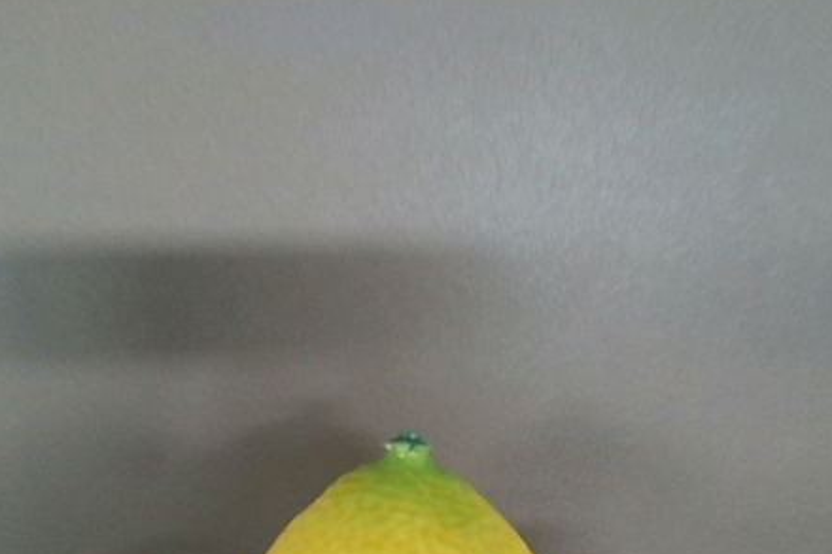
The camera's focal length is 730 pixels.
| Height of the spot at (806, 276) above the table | 0 inches |
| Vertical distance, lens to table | 8 inches |
